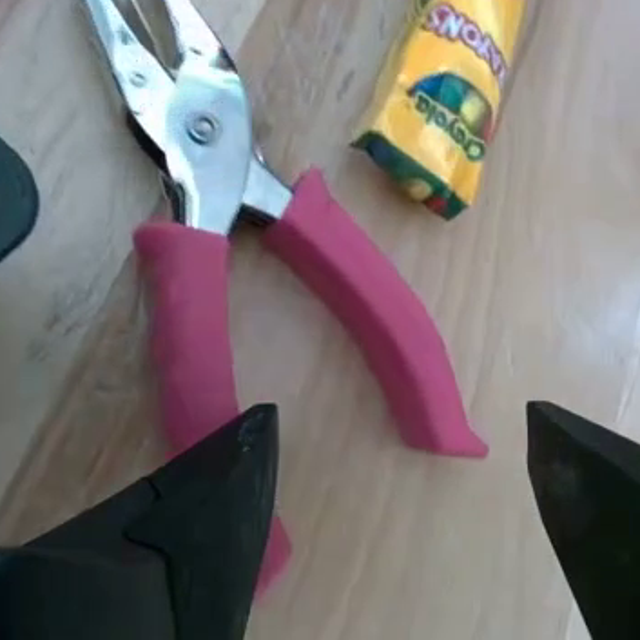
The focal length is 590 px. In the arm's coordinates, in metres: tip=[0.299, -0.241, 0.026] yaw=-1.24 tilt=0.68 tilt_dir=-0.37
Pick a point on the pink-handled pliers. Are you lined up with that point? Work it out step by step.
Pink-handled pliers: pixel (349, 281)
Spot straight below the gripper: (363, 421)
Error right in the picture ≈ -0.009 m
Error up in the picture ≈ 0.026 m
Picture right, in the arm's axes = (cos(yaw), sin(yaw)) = (cos(-1.24), sin(-1.24)) = (0.325, -0.946)
Picture up, in the arm's axes = (-sin(yaw), cos(yaw)) = (0.946, 0.325)
Move = error right × picture right + error up × picture up = -0.009 × (0.325, -0.946) + 0.026 × (0.946, 0.325) = (0.022, 0.017) m
New position = tip + move = (0.299, -0.241) + (0.022, 0.017) = (0.321, -0.224) m
Length of the move = √(0.022² + 0.017²) = 0.028 m
Lined up (within 0.02 m)? 0.028 ≥ 0.02, so no
